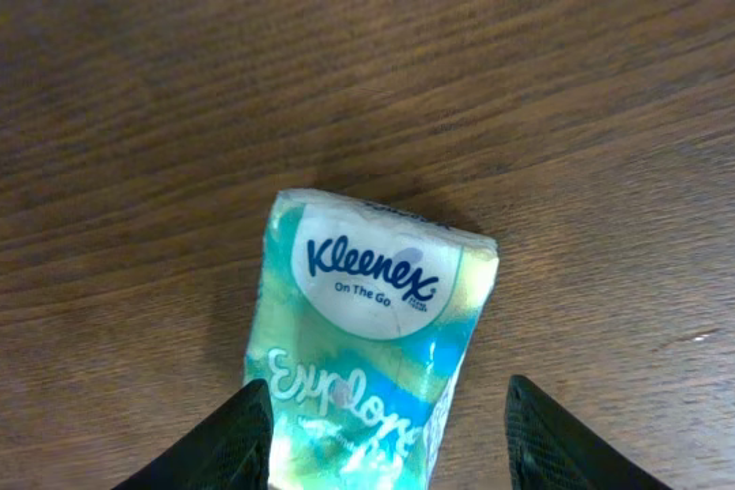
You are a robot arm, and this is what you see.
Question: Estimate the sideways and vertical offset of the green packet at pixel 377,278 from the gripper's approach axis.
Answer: Left 2 millimeters, up 24 millimeters.

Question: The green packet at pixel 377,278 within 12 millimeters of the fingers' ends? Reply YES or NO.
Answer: NO.

